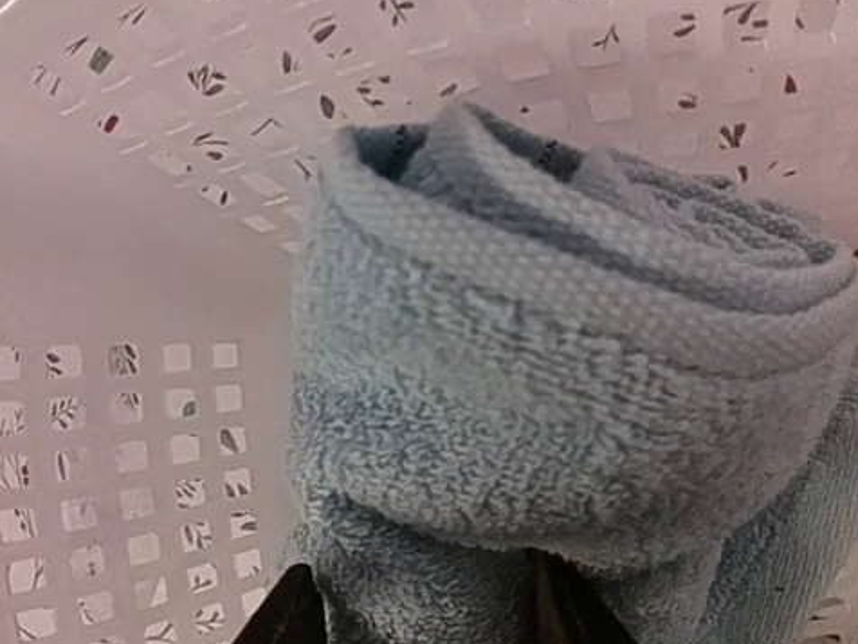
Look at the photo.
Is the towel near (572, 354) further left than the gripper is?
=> nope
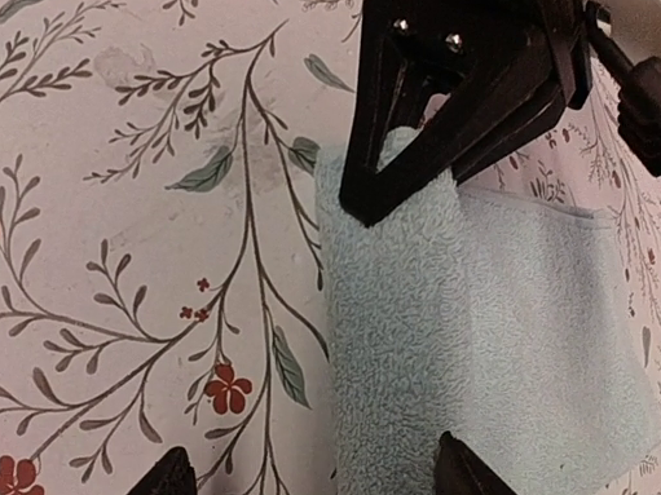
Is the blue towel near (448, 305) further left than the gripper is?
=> nope
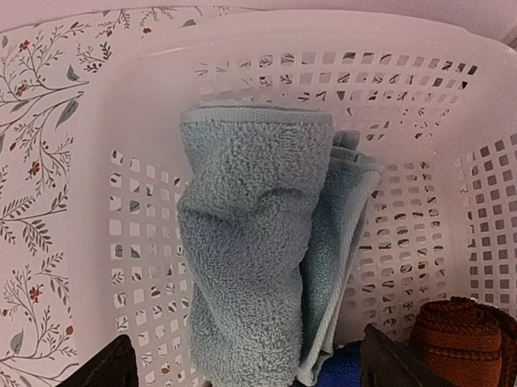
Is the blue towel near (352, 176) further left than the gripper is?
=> nope
